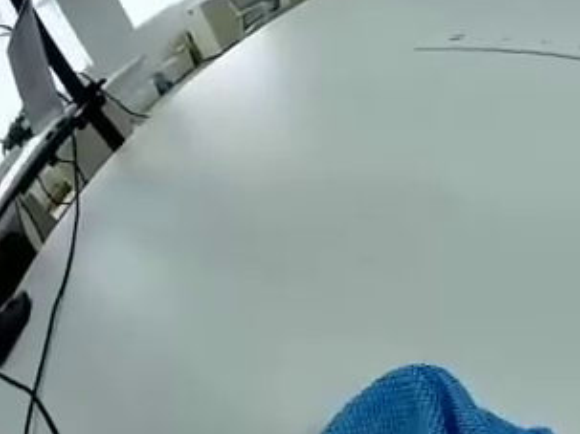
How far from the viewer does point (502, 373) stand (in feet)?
0.43

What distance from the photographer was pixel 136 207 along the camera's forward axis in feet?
1.37

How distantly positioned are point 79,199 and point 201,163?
1.104ft

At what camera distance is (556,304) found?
138mm

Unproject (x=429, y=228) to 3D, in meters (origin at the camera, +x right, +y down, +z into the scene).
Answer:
(0.072, 0.005, 0.202)

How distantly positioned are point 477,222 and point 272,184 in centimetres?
15.8

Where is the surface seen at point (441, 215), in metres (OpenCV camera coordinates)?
(0.080, -0.002, 0.205)

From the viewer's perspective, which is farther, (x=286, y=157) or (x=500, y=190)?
(x=286, y=157)

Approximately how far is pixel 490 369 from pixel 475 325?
2.2 cm

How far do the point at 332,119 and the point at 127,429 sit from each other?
10.86 inches

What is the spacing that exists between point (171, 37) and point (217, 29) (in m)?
0.74

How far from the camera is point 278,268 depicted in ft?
0.77

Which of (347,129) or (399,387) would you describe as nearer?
(399,387)

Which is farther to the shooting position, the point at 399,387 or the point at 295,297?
the point at 295,297

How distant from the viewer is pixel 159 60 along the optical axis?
4076mm

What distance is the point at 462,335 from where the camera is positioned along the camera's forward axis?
0.15 metres

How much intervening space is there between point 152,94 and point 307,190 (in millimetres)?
4391

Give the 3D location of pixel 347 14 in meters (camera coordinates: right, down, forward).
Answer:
(0.068, -0.347, 0.620)

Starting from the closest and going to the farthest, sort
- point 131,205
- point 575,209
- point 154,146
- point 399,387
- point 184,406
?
1. point 399,387
2. point 575,209
3. point 184,406
4. point 131,205
5. point 154,146

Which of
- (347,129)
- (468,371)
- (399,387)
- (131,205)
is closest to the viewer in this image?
(399,387)

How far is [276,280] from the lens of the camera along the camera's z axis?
0.23 meters

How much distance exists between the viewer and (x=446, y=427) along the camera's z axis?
9.4 cm

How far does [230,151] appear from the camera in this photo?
0.38 metres
